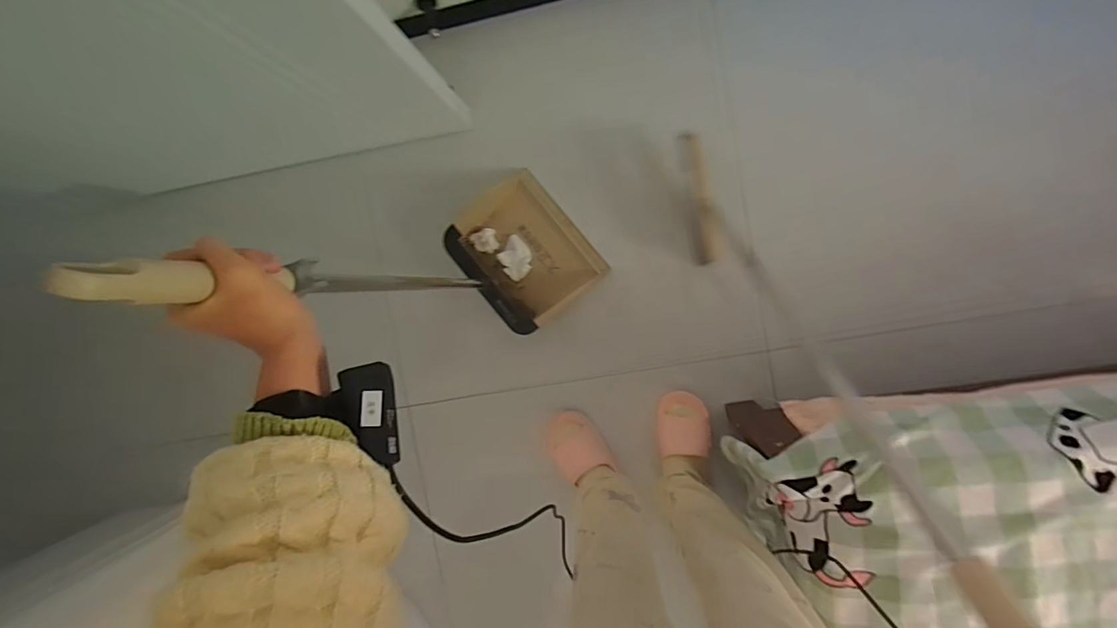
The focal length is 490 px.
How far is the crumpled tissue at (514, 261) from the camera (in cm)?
106.3
